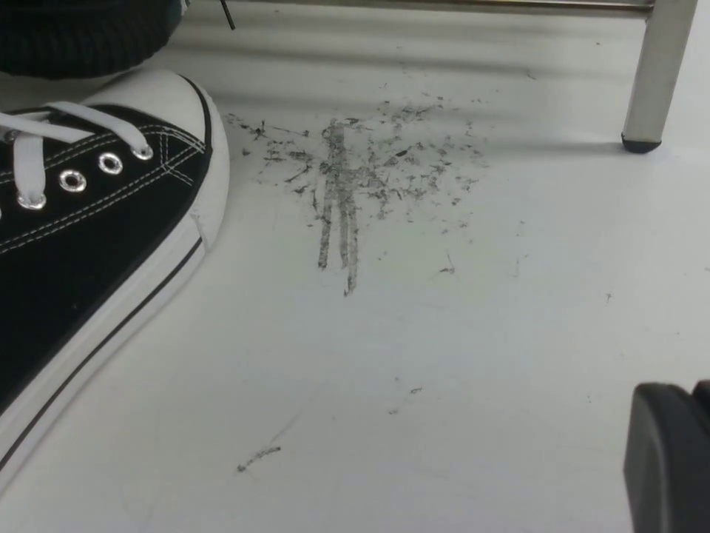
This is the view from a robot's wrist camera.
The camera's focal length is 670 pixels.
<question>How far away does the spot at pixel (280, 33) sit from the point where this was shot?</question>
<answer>Close to 50.5cm.</answer>
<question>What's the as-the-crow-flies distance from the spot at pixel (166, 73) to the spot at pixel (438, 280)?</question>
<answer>I get 17.5cm.</answer>
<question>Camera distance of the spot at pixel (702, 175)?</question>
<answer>Around 35.5cm.</answer>
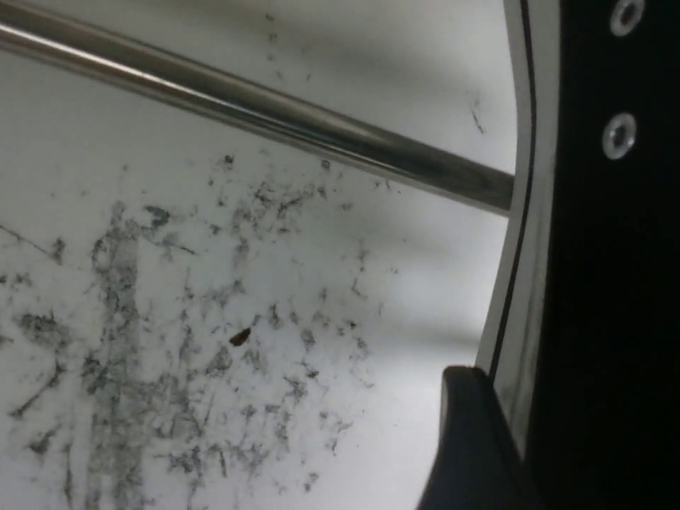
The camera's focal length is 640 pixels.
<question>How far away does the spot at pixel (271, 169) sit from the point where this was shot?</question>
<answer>Close to 22.0cm.</answer>
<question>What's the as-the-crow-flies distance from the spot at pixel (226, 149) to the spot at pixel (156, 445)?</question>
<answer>I get 9.7cm.</answer>
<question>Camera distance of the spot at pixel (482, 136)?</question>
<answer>Around 25.5cm.</answer>
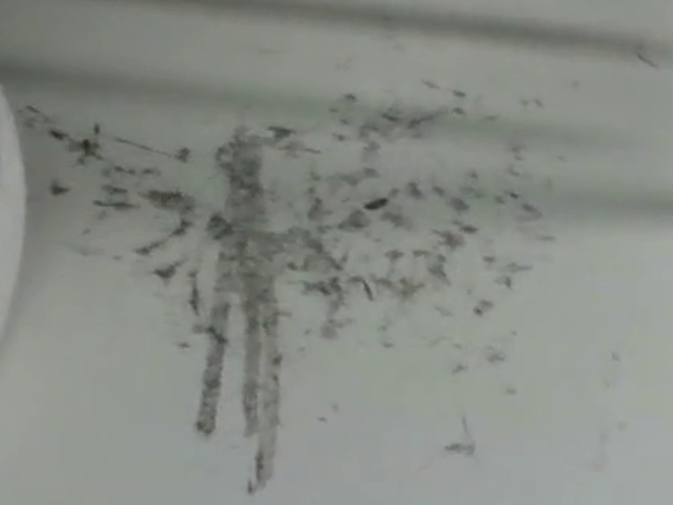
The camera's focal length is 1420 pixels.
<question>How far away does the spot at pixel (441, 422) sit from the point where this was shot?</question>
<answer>Close to 33.3cm.</answer>
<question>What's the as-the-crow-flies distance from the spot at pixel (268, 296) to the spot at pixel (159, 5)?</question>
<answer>I get 16.2cm.</answer>
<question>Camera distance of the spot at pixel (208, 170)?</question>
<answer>Around 41.6cm.</answer>
